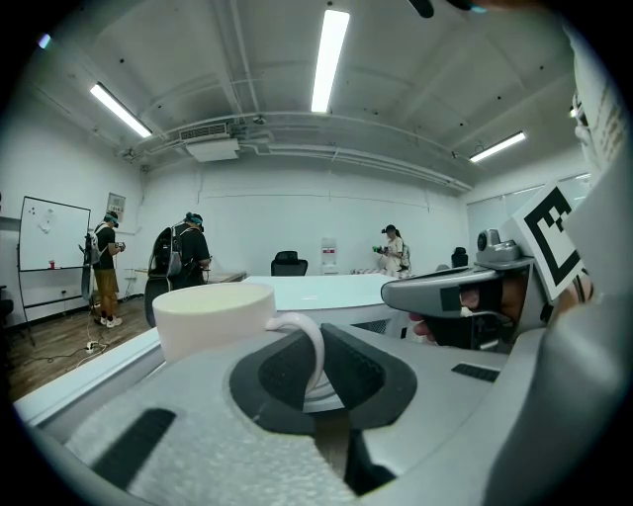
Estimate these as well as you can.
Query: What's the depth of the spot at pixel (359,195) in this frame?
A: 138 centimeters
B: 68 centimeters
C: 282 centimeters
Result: C
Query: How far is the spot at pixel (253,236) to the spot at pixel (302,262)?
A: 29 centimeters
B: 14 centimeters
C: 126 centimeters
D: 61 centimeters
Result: C
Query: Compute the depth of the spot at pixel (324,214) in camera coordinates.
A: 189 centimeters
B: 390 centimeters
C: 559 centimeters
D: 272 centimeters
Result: D
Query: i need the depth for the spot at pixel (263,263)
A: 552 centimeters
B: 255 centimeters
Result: B
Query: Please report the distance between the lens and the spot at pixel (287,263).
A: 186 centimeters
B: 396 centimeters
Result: A
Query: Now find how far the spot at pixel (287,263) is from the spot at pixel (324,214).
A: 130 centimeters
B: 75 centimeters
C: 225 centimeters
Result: A
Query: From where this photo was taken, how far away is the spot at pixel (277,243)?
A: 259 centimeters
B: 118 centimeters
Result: A
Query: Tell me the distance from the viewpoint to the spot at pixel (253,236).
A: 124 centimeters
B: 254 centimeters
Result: B
